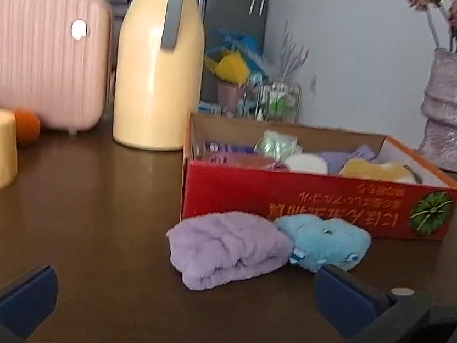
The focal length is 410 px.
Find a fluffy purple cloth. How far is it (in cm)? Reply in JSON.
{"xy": [216, 249], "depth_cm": 31.4}
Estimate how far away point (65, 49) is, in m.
0.623
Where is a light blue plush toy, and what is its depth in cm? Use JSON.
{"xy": [334, 242], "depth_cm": 34.2}
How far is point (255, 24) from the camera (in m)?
3.121
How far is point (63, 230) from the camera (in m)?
0.385
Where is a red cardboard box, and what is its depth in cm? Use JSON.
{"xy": [389, 210], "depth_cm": 41.3}
